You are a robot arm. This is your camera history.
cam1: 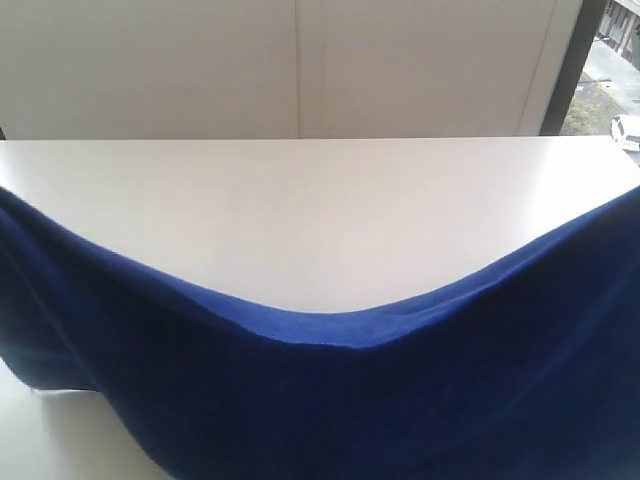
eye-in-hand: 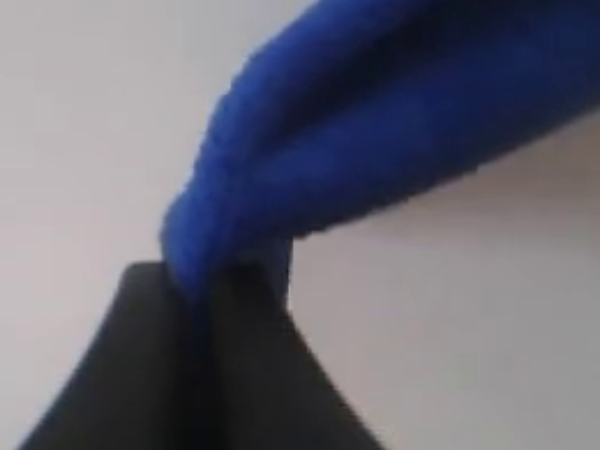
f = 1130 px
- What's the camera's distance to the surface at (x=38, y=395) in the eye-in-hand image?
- ~40.5 centimetres
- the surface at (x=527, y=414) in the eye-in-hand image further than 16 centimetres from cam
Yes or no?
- Yes
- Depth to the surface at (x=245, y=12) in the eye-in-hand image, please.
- ~38.5 centimetres
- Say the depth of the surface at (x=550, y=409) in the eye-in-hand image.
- ~38.4 centimetres
